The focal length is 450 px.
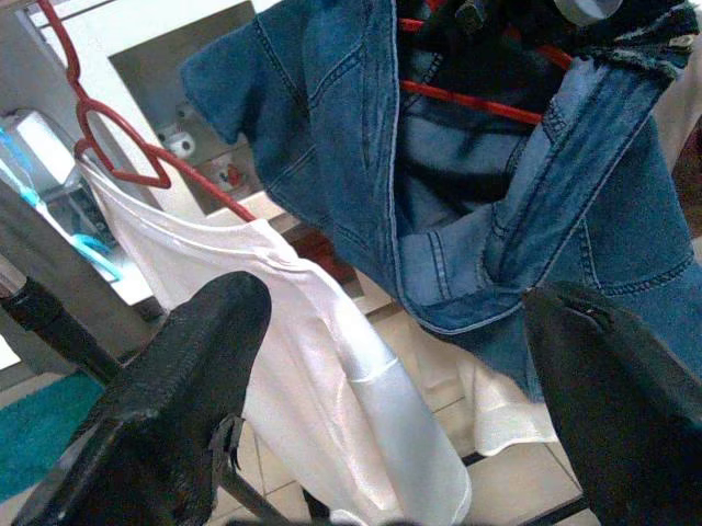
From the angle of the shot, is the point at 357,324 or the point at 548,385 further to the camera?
the point at 357,324

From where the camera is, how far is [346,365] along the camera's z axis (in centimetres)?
27.5

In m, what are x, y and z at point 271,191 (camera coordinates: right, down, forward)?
(-0.080, -0.068, 0.429)

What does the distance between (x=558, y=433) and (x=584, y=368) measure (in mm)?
19

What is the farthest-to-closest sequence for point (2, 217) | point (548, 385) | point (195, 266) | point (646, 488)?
point (2, 217)
point (195, 266)
point (548, 385)
point (646, 488)

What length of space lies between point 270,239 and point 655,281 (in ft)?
0.823

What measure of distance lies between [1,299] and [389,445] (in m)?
0.302

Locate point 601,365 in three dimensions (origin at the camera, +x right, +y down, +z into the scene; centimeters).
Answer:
(4.1, 1.7, 7.4)

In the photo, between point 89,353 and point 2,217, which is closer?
point 89,353

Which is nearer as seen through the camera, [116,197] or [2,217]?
[116,197]

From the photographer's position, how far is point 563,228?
24.9 centimetres

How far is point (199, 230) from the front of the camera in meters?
0.304

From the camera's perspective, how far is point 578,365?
81mm

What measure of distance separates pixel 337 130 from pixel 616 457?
0.905 feet

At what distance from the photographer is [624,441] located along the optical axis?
0.227 ft

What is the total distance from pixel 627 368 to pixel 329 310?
0.690 feet

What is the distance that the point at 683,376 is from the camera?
0.064 meters

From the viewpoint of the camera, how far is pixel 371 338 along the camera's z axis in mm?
270

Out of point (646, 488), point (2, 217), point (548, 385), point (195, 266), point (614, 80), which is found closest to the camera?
point (646, 488)

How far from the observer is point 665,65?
204mm

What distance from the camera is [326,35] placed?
0.298m

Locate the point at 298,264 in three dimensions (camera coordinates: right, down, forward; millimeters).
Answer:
(-33, 2, 264)

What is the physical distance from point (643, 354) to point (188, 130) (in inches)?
35.73
